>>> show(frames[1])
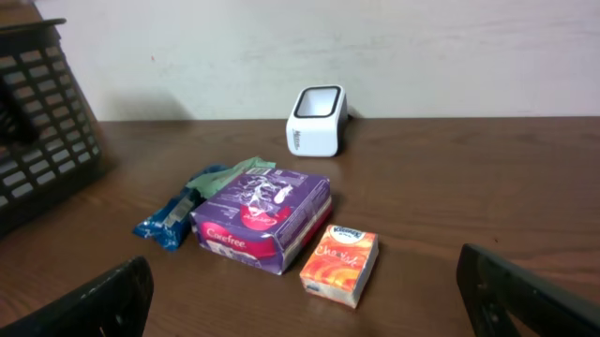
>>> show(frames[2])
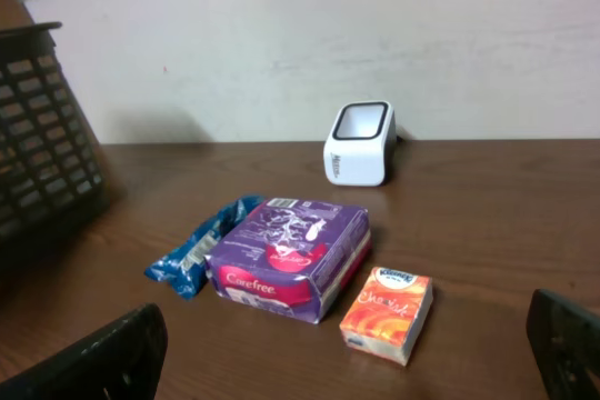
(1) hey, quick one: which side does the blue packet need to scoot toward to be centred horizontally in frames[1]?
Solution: right
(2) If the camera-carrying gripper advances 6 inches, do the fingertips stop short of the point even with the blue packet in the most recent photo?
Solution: yes
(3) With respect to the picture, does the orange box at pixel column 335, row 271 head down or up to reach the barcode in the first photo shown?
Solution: up
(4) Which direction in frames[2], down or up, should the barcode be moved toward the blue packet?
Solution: down
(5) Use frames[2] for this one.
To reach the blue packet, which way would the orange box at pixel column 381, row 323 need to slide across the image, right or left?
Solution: left
